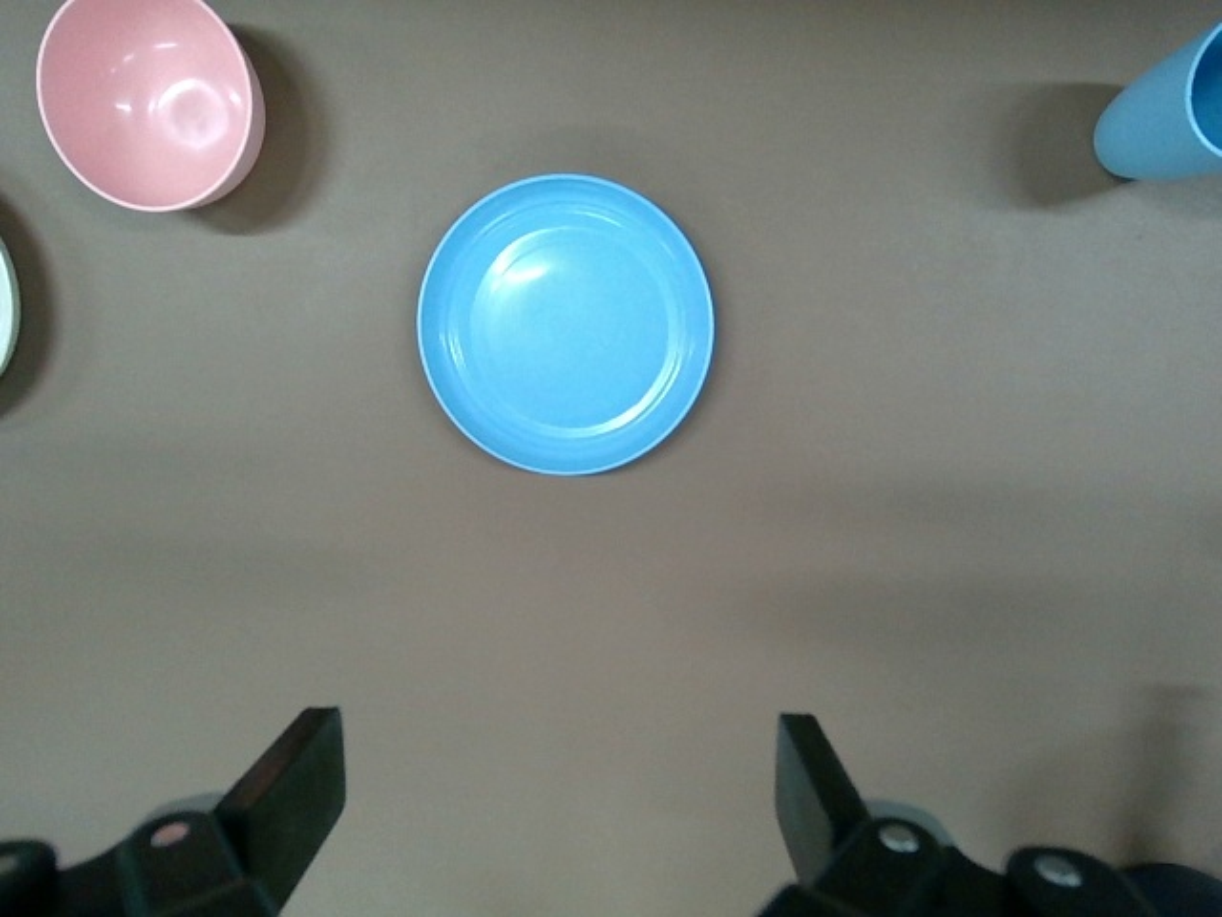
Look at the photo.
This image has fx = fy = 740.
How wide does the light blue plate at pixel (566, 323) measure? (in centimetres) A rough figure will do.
20 centimetres or so.
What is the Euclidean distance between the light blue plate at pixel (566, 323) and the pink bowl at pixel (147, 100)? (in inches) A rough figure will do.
Approximately 12 inches.
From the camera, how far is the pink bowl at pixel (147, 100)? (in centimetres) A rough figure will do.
About 49 centimetres.
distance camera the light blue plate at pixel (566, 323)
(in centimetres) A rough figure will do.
It's 51 centimetres away.
